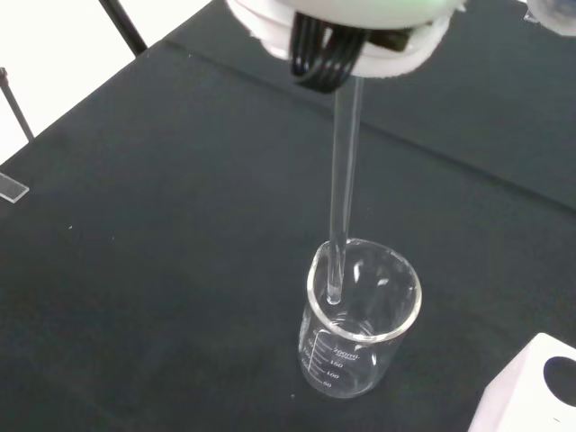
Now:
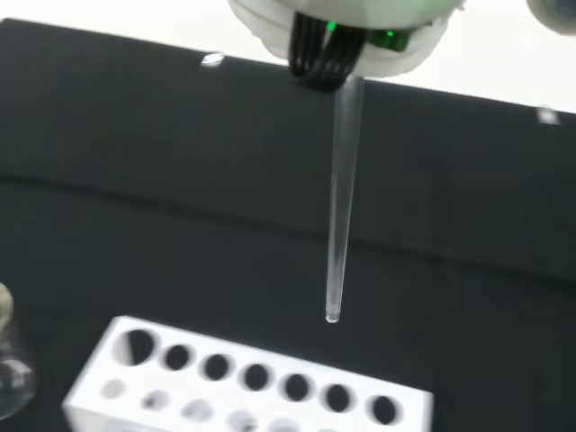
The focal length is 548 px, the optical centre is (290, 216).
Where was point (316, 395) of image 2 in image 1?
out of view
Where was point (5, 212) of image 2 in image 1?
[332, 157]
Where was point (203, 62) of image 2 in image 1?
[530, 18]
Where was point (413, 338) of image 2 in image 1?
out of view
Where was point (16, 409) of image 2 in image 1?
[363, 391]
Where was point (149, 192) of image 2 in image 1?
[483, 165]
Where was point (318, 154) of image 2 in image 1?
out of view
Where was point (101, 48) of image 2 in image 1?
out of view
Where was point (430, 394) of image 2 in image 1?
out of view
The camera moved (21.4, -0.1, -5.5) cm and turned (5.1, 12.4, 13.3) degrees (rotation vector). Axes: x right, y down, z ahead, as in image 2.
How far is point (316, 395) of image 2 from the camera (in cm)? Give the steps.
Same point in image 1: out of view, so can't triangulate
Depth by eye: about 37.0 cm
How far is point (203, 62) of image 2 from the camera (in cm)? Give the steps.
Same point in image 1: (530, 18)
Lens distortion: small
Without the rotation = (530, 18) rotated by (-5.1, -12.4, -13.3) degrees = (354, 49)
Shift in x = 354 - 203 = 151 px
Pixels from centre = 354 - 290 = 64 px
Depth = (focal length * move right - pixels from centre * move ahead) / shift = (548 * 21.4 - 64 * (-5.5)) / 151 = (11727.2 - (-352)) / 151 = 12079.2 / 151 = 80.0 cm
